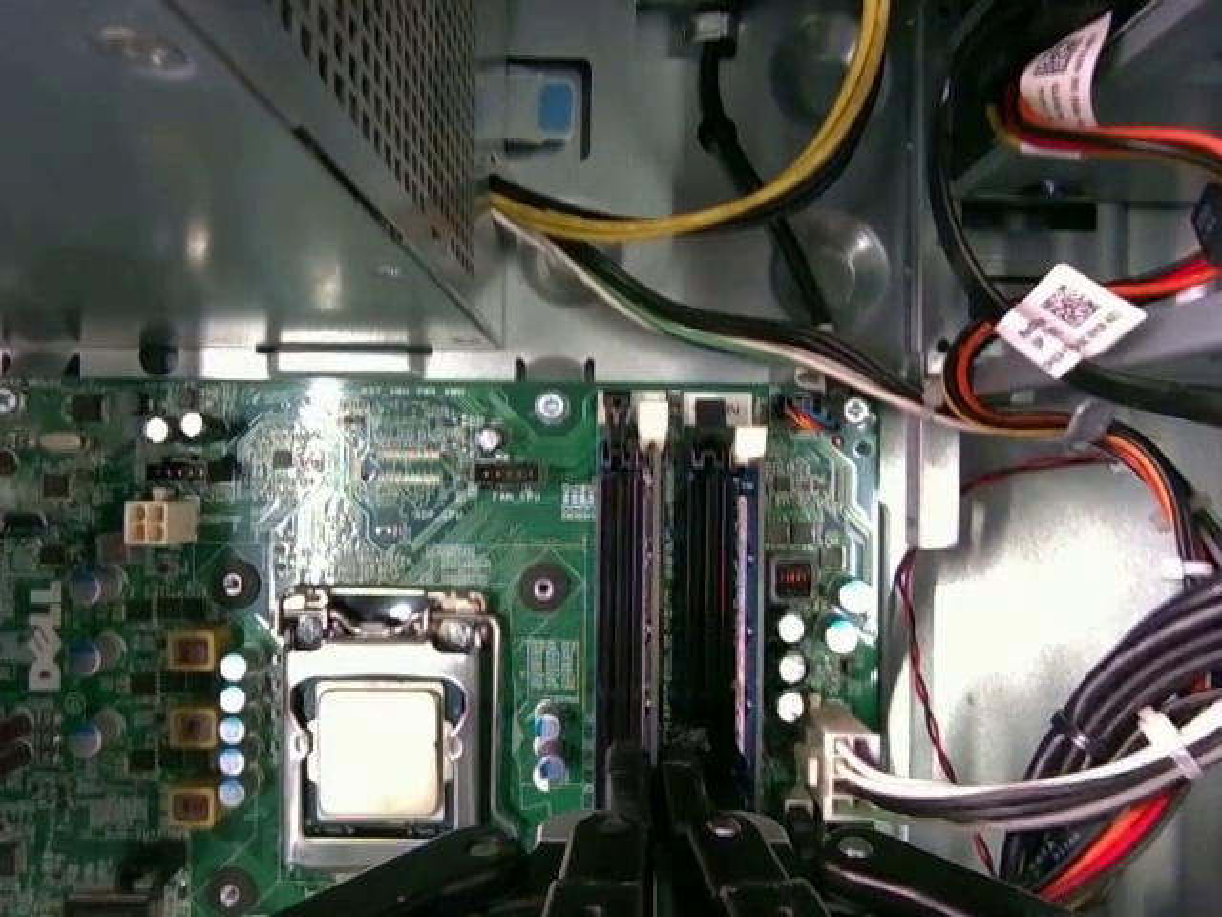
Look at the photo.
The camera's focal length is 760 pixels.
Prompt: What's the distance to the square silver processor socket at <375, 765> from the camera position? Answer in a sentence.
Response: Seen from the camera, the square silver processor socket at <375, 765> lies at a depth of 17.6 centimetres.

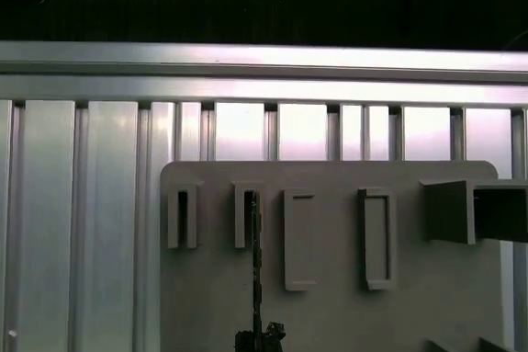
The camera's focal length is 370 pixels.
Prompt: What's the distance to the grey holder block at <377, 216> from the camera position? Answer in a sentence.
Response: Seen from the camera, the grey holder block at <377, 216> lies at a depth of 21.0 centimetres.

